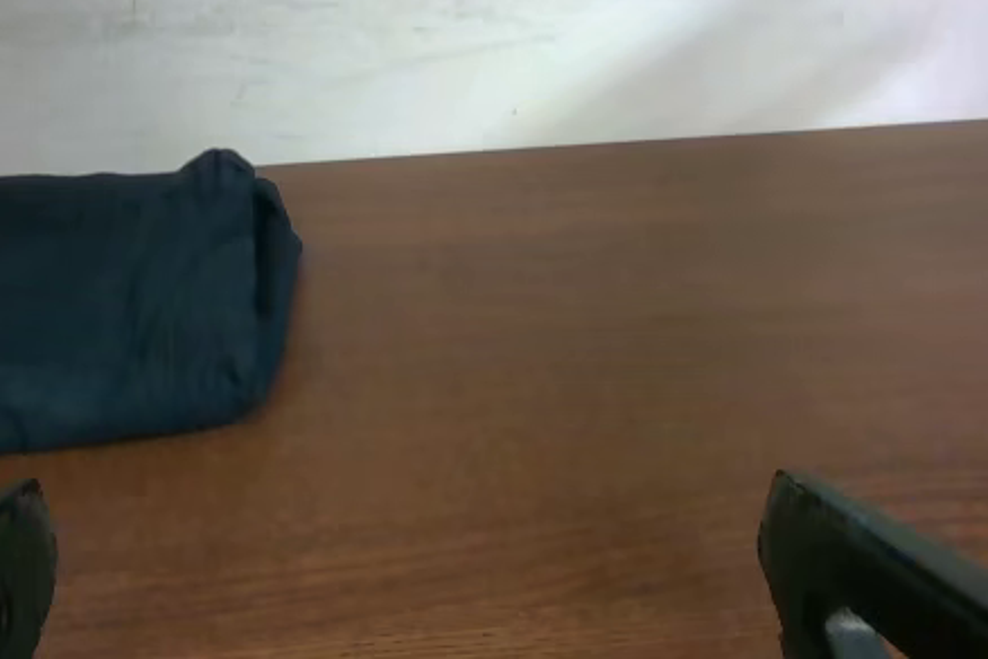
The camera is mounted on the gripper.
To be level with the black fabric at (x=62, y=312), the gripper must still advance 25.1cm.
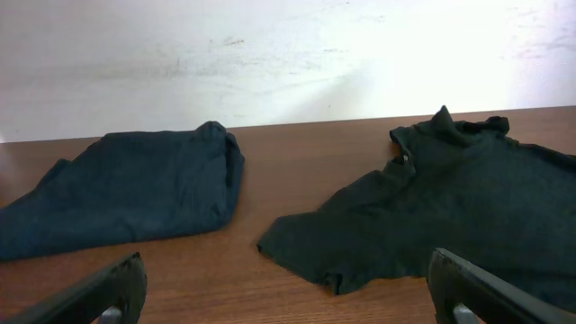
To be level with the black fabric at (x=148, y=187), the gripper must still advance 24.8cm.
